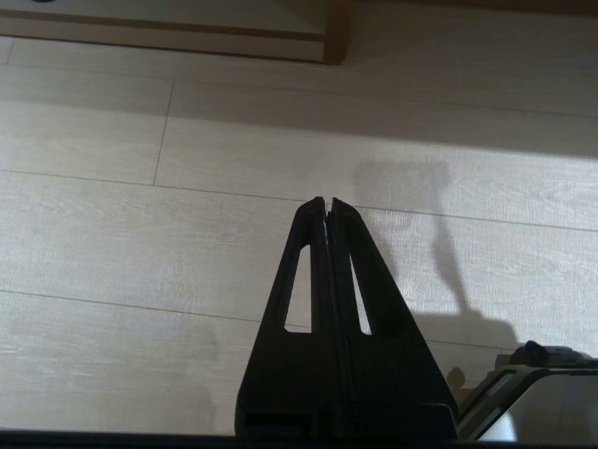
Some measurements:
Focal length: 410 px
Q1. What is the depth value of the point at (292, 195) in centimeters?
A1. about 66.2 centimetres

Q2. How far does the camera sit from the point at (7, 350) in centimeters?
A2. about 61.5 centimetres

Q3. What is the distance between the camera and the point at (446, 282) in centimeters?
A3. about 63.3 centimetres

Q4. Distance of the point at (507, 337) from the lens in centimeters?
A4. about 61.5 centimetres

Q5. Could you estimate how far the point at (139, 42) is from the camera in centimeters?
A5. about 69.9 centimetres

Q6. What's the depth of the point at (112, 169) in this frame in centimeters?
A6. about 67.5 centimetres

